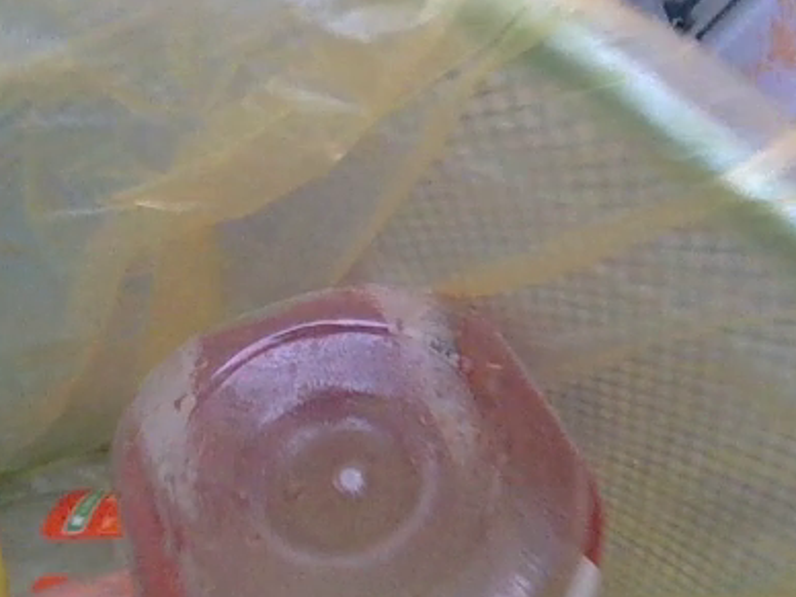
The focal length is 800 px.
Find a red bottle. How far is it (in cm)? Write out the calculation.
Location: (362, 505)
Endpoints: (126, 524), (600, 524)
Apparent span = 600 - 126 = 474 px
Actual span ≈ 6.9 cm
Distance = focal length * actual span / apparent span = 800 * 6.9 / 474 = 11.6 cm
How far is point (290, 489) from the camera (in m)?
0.12
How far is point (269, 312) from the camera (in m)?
0.13
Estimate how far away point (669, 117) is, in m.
0.09
